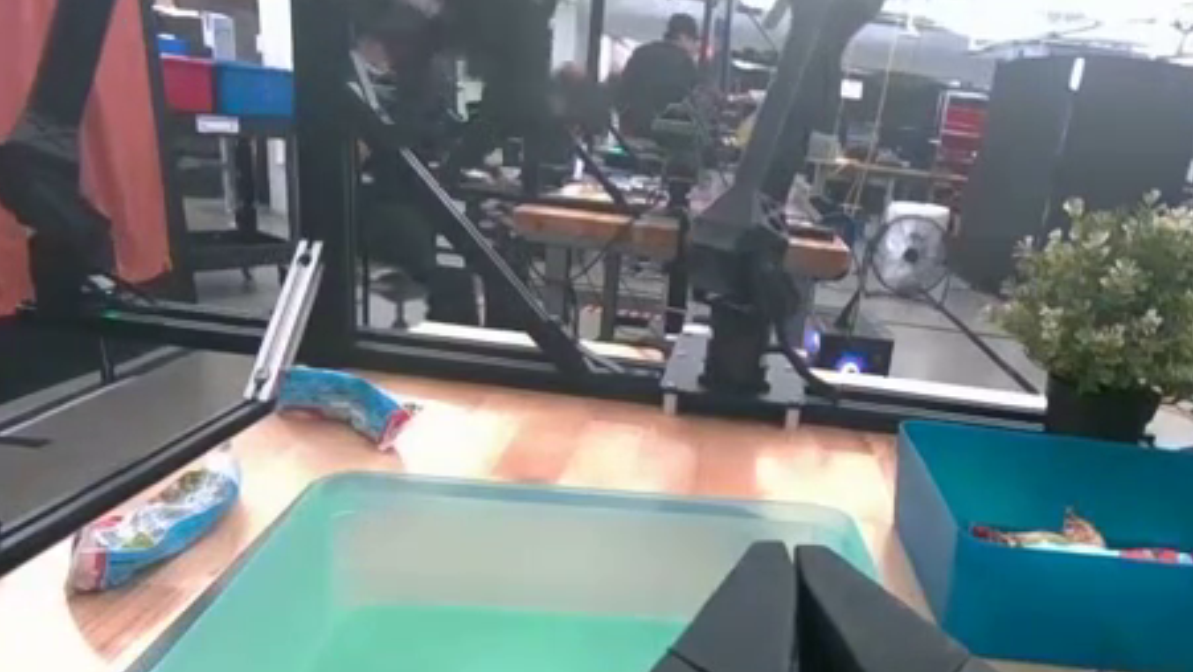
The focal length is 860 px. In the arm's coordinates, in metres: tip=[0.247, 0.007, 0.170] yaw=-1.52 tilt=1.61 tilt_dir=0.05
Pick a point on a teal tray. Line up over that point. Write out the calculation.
Teal tray: pixel (440, 615)
Where the gripper would land: below the picture
Error right in the picture ≈ -0.129 m
Error up in the picture ≈ 0.281 m
Picture right, in the arm's axes = (cos(yaw), sin(yaw)) = (cos(-1.52), sin(-1.52)) = (0.051, -0.999)
Picture up, in the arm's axes = (-sin(yaw), cos(yaw)) = (0.999, 0.051)
Move = error right × picture right + error up × picture up = -0.129 × (0.051, -0.999) + 0.281 × (0.999, 0.051) = (0.274, 0.143) m
New position = tip + move = (0.247, 0.007) + (0.274, 0.143) = (0.521, 0.150) m
Distance to move = √(0.274² + 0.143²) = 0.309 m
Already lined up (within 0.02 m)? 0.309 ≥ 0.02, so no
